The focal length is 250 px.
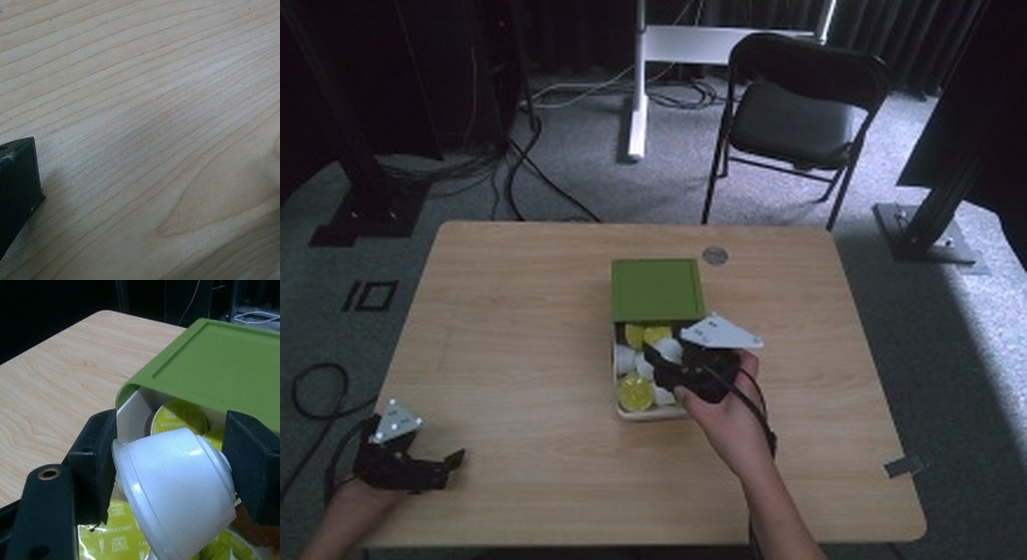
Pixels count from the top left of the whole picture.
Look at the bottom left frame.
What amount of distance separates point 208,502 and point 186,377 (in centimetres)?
12.3

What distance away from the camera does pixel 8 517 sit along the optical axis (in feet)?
0.22

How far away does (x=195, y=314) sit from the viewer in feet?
4.86

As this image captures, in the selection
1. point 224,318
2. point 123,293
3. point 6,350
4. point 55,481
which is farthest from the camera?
point 224,318

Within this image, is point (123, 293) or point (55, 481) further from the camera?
point (123, 293)

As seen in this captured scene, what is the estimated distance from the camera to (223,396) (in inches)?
6.61

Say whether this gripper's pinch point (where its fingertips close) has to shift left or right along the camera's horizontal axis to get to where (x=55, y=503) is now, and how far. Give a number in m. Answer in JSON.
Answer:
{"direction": "left", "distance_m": 0.030}

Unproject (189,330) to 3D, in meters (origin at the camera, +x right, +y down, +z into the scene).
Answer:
(0.047, -0.084, 0.237)

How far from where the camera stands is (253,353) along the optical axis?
0.676 feet

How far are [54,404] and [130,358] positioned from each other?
157 millimetres

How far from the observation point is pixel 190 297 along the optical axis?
1415 mm

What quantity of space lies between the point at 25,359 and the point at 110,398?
216mm

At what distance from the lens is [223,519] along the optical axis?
0.08 meters

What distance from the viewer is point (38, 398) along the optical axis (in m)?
0.39

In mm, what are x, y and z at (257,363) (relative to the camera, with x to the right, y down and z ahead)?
(91, -44, 195)

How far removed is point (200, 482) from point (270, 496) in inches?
0.80

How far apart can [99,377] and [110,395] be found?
52 millimetres

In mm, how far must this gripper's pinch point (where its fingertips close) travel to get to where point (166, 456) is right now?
28

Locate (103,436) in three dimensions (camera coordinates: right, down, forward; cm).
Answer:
(-1.2, 0.5, 8.2)

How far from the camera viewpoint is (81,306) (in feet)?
3.74

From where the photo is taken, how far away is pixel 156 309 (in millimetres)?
1505

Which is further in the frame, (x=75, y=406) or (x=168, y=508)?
(x=75, y=406)

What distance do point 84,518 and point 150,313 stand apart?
1608 mm

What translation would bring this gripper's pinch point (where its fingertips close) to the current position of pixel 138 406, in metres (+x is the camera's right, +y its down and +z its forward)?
(-0.013, -0.017, 0.087)

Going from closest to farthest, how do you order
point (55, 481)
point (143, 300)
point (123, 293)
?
point (55, 481)
point (123, 293)
point (143, 300)

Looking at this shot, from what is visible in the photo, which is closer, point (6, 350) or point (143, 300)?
point (6, 350)

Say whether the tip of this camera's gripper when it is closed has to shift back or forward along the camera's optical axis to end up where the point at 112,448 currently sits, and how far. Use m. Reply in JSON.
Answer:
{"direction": "back", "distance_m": 0.020}
